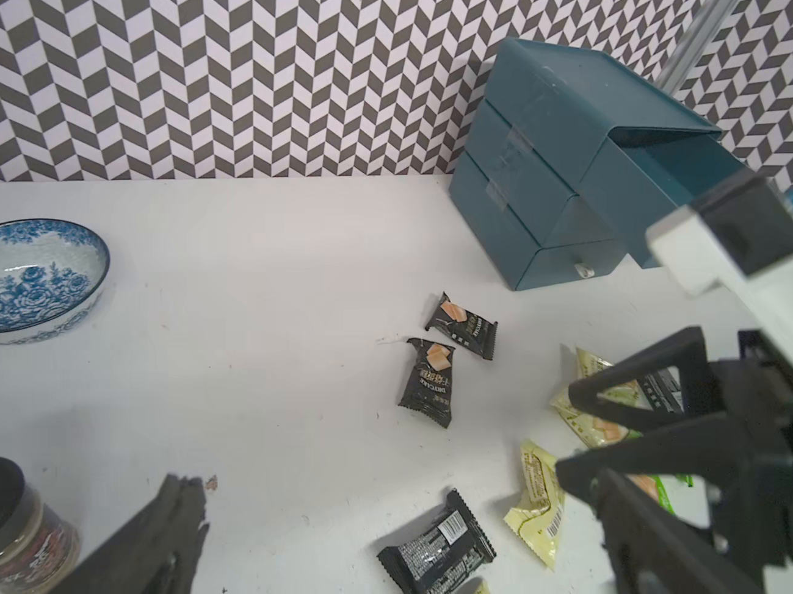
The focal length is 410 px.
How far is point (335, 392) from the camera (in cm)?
39.7
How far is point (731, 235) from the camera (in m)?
0.164
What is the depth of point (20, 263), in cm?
40.9
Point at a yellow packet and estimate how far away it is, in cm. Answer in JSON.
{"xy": [533, 519], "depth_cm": 34.5}
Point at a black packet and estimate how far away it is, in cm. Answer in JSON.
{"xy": [460, 323], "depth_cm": 47.8}
